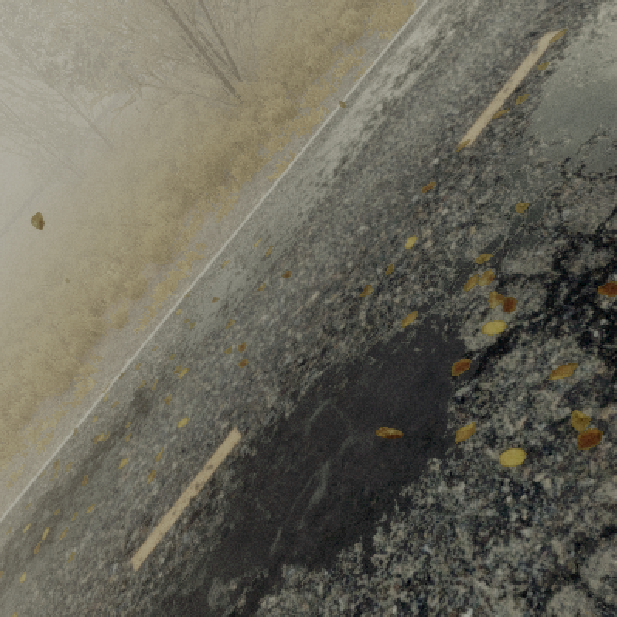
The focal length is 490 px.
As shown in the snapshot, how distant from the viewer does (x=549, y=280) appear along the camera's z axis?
3.34m

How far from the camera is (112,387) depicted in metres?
7.31

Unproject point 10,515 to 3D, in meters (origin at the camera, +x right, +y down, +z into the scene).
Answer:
(-4.25, 2.98, 6.88)

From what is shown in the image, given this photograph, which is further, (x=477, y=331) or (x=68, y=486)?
(x=68, y=486)

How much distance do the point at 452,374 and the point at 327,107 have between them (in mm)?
6978

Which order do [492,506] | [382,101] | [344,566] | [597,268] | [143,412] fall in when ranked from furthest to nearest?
[382,101]
[143,412]
[597,268]
[344,566]
[492,506]

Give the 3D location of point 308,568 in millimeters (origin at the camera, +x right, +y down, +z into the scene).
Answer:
(2, 1726, 3098)

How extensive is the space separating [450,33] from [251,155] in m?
4.00

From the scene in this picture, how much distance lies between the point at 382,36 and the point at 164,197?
19.2 ft

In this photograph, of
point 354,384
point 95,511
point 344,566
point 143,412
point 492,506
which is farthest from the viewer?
point 143,412

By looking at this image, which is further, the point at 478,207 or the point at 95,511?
the point at 95,511

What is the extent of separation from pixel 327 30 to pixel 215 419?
10.4 metres

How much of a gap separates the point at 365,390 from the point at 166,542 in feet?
7.30

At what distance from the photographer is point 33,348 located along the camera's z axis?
37.1 feet

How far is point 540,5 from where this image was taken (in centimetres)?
572

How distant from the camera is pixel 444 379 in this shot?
3.36 meters

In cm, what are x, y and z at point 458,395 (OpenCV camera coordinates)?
(100, 59, 322)

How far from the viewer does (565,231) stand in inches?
138

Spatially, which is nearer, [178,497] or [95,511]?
[178,497]

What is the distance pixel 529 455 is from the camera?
8.82 feet

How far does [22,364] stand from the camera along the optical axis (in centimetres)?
983

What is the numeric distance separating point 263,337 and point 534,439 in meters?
3.06

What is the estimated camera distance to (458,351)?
344 centimetres
